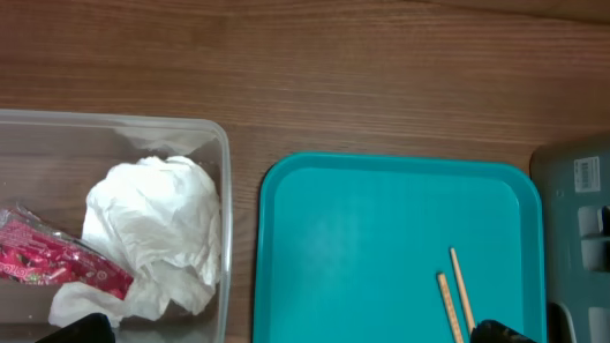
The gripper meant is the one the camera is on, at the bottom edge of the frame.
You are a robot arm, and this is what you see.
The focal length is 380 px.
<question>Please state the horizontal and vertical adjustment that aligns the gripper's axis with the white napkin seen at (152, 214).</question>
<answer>13.1 centimeters left; 9.0 centimeters down</answer>
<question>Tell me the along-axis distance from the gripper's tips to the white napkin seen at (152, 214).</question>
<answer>23.6 centimeters</answer>
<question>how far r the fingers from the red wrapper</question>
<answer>32.1 centimeters</answer>
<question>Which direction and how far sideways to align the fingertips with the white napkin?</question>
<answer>13.1 centimeters left</answer>
